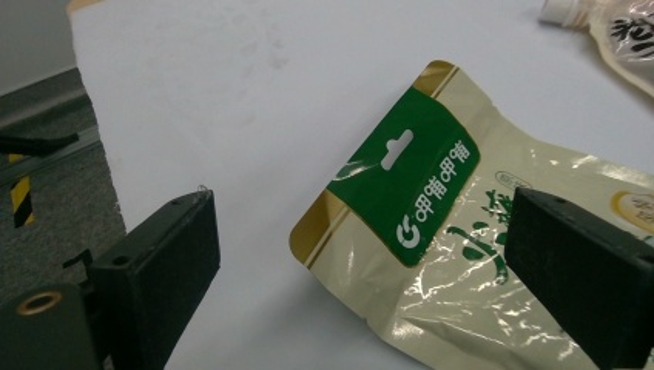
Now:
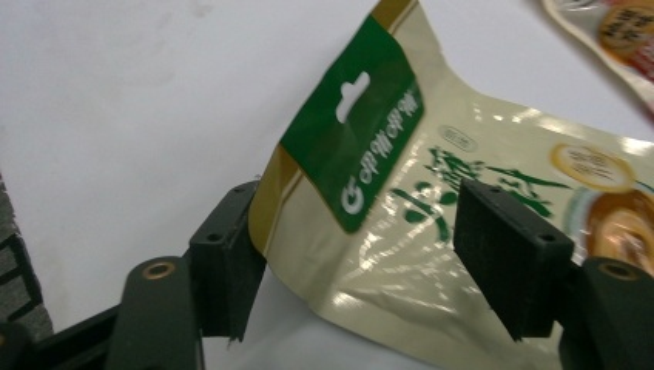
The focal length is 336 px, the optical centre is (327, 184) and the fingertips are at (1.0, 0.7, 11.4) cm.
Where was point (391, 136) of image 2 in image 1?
[444, 180]
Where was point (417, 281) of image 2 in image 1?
[477, 315]
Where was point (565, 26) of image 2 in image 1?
[625, 77]
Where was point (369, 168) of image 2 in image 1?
[424, 209]
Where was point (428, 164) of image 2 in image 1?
[484, 205]
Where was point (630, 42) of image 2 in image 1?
out of view
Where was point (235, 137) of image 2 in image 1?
[304, 173]
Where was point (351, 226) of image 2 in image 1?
[410, 259]
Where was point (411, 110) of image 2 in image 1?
[463, 157]
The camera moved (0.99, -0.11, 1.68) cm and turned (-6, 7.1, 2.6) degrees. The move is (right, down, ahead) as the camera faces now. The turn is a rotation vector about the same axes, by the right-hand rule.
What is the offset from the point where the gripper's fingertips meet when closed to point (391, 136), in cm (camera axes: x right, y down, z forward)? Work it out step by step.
In image 1: (444, 180)
Lens distortion: small, but the point shifts too little to triangulate reliably
Estimated depth ≈ 13.9 cm
Right of the camera = (x - centre x) × depth / focal length = (391 - 327) × 13.9 / 336 = 2.6 cm
Down from the camera = (y - centre y) × depth / focal length = (136 - 184) × 13.9 / 336 = -2.0 cm
Offset = (right, down, depth) - fingertips = (2.6, -2.0, 13.9) - (1.0, 0.7, 11.4) = (1.6, -2.7, 2.5) cm
Between the fingers? no
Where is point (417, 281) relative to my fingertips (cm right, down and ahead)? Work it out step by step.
In image 1: (477, 315)
Lens distortion: small
With the camera's turn undone = (477, 315) rotated by (6, -7.1, -2.6) degrees = (430, 266)
Shift in y = 266 - 281 = -15 px
Pixels from centre = 266 - 184 = 82 px
Depth = (focal length × move down - pixels from centre × move ahead) / shift = (336 × (-0.11) - 82 × 1.68) / (-15) = (-36.96 - 137.76) / (-15) = -174.72 / (-15) = 11.6 cm
Right of the camera = (x - centre x) × depth / focal length = (417 - 327) × 11.6 / 336 = 3.1 cm
Down from the camera = (y - centre y) × depth / focal length = (281 - 184) × 11.6 / 336 = 3.3 cm
Offset = (right, down, depth) - fingertips = (3.1, 3.3, 11.6) - (1.0, 0.7, 11.4) = (2.1, 2.6, 0.2) cm
Between the fingers? no
